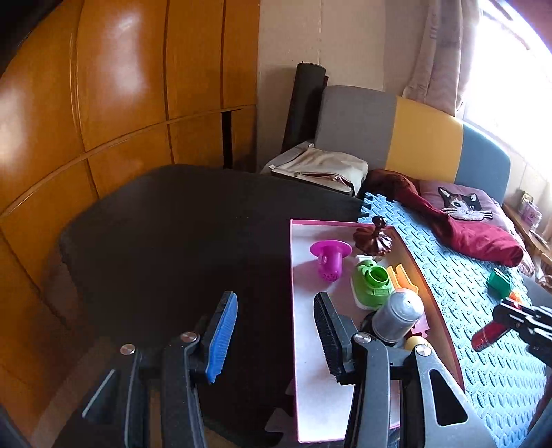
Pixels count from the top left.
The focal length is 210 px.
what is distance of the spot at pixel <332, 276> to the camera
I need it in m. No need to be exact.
roughly 0.26 metres

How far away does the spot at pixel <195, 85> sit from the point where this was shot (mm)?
roughly 723 millimetres

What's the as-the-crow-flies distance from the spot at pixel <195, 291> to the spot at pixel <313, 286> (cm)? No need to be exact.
roughly 16 centimetres

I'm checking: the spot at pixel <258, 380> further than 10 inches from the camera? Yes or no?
no

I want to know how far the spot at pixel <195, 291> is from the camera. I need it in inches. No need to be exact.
roughly 11 inches

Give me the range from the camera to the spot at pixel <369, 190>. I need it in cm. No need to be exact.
roughly 72 centimetres

